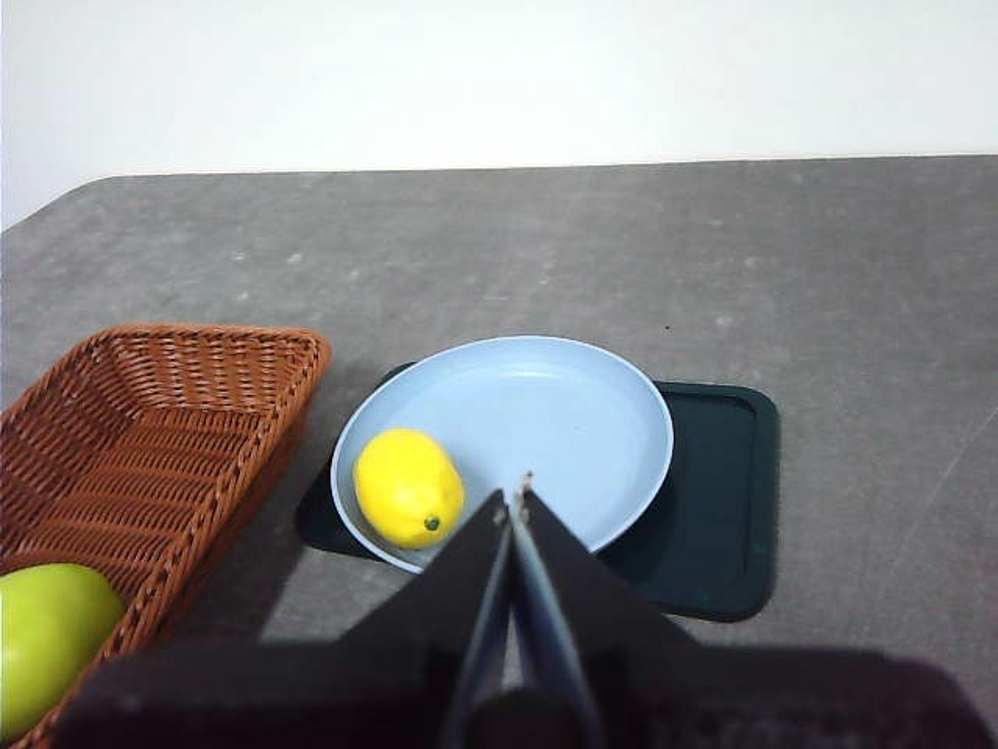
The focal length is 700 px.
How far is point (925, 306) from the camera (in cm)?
49.3
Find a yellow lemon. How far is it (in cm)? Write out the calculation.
Location: (407, 482)
Endpoints: (362, 511), (453, 465)
Size in pixels = √((453 − 362)² + (511 − 465)²) = 102 px
True size ≈ 5.1 cm
Depth = focal length × true size ÷ size in pixels = 700 × 5.1 ÷ 102 = 35.0 cm
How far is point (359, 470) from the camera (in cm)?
36.8
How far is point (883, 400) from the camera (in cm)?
43.1
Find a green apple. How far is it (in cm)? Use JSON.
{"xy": [60, 609], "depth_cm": 31.1}
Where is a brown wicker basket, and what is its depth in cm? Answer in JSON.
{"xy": [153, 437], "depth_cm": 48.3}
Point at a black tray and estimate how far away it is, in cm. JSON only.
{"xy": [694, 554], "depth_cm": 35.9}
